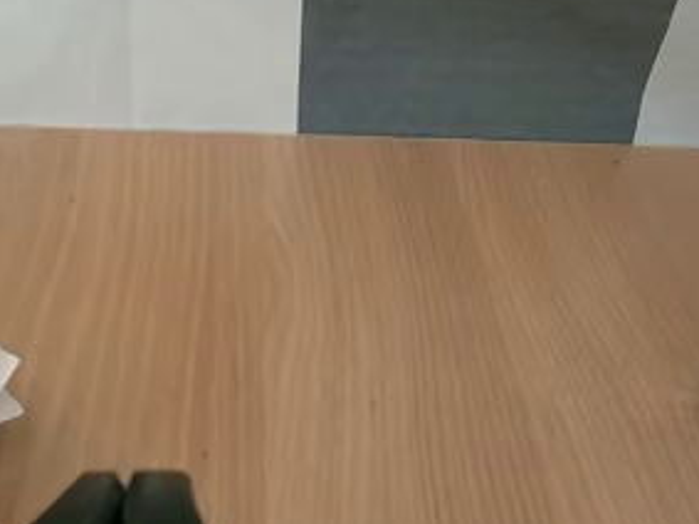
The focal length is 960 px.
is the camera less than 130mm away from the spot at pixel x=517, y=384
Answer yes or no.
No.
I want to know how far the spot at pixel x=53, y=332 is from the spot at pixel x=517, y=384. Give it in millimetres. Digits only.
154
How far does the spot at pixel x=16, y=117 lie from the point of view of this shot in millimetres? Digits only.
423
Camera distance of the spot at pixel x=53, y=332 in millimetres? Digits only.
314
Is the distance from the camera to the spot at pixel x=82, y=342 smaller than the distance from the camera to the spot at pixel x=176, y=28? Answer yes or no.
Yes.
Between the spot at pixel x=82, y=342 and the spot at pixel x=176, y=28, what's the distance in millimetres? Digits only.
167
